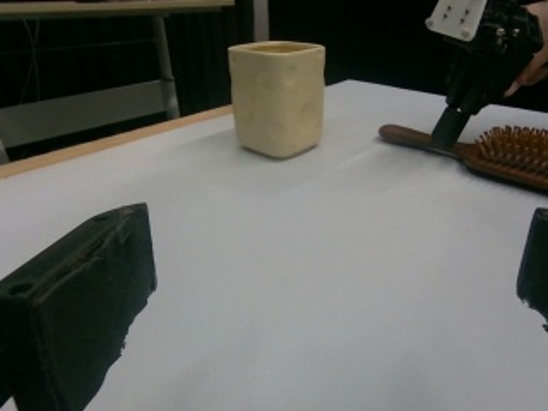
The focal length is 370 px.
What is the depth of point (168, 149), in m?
0.434
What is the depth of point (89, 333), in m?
0.068
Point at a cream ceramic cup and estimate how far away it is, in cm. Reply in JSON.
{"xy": [278, 67], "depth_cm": 35.1}
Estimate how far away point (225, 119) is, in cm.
53.3
